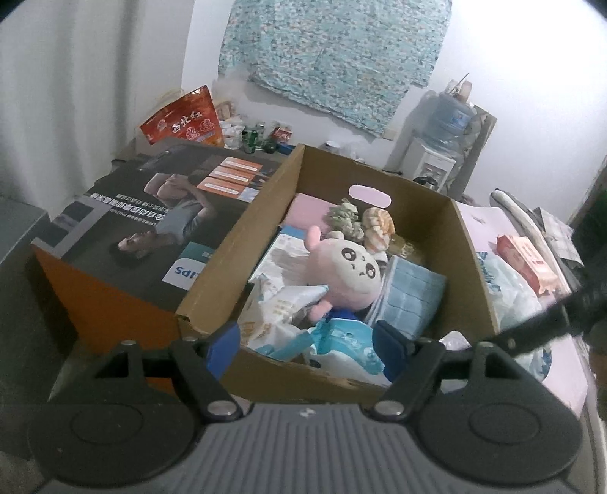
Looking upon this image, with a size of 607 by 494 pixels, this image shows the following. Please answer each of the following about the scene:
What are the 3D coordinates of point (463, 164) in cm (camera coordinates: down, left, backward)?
(-69.6, -114.1, -176.8)

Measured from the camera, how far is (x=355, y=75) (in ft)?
5.172

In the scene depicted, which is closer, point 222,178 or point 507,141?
point 222,178

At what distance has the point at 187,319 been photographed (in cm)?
19.1

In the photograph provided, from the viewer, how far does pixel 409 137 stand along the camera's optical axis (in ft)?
5.981

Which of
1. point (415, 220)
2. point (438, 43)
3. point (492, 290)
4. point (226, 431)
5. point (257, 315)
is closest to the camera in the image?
point (226, 431)

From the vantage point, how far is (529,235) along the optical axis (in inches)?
26.32

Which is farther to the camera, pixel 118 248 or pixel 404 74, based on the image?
pixel 404 74

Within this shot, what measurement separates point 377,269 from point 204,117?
1.374 meters

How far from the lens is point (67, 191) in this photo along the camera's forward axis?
0.984 meters

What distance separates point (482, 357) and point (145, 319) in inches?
17.22

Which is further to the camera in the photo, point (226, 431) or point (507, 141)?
point (507, 141)

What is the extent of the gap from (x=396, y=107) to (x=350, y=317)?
1.852 meters

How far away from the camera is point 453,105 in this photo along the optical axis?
1.443m

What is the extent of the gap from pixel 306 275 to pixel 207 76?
5.715ft

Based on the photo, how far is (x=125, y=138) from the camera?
1309 millimetres

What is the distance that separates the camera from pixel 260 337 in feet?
0.842

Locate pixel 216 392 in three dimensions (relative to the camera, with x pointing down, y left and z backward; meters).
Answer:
(0.034, 0.024, -0.066)

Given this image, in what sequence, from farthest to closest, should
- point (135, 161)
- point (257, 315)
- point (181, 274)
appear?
point (135, 161) > point (181, 274) > point (257, 315)

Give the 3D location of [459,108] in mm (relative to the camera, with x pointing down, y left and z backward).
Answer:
(-954, -967, -1428)

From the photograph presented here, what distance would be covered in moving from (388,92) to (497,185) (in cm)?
118.1

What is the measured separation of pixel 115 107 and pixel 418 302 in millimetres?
1700

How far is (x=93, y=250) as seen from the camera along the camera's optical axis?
38.6 cm
